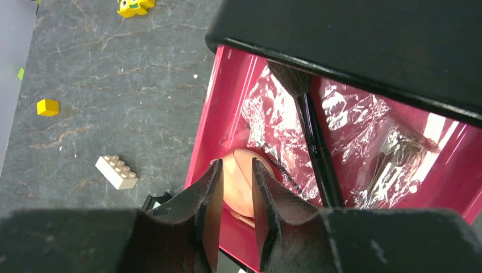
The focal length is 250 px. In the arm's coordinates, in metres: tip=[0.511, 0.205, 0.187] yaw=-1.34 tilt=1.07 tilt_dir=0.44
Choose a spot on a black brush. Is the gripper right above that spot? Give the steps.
Black brush: pixel (295, 79)
Where the gripper would land: (288, 169)
Gap right in the image ≈ 0.033 m
Gap up in the image ≈ 0.058 m
Image right, in the arm's axes = (cos(yaw), sin(yaw)) = (cos(-1.34), sin(-1.34)) = (0.229, -0.973)
Image up, in the arm's axes = (-sin(yaw), cos(yaw)) = (0.973, 0.229)
Move = gap right · image right + gap up · image up = 0.033 · (0.229, -0.973) + 0.058 · (0.973, 0.229) = (0.064, -0.019) m
New position = tip + move = (0.511, 0.205) + (0.064, -0.019) = (0.575, 0.186) m
Length of the move = √(0.064² + (-0.019)²) = 0.067 m
Lined up (within 0.02 m)? 0.067 ≥ 0.02, so no
